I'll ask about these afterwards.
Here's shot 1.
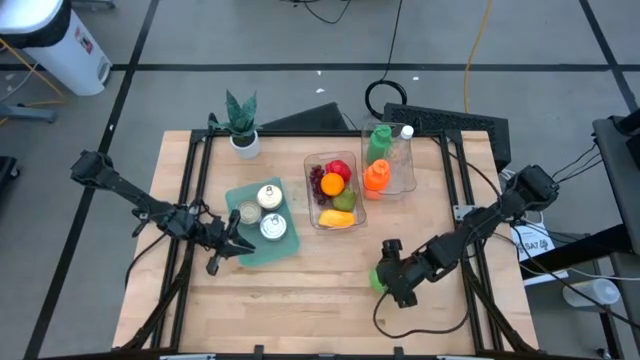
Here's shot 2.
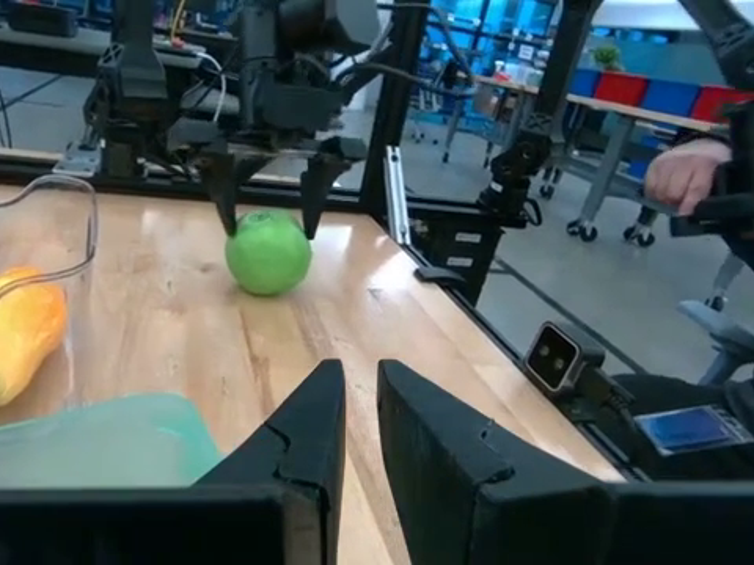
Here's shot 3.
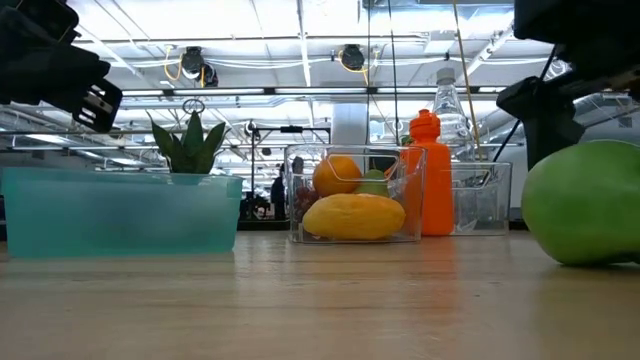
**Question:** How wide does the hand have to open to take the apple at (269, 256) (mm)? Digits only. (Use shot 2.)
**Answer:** 79

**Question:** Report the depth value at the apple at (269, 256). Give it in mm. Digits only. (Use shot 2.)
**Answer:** 455

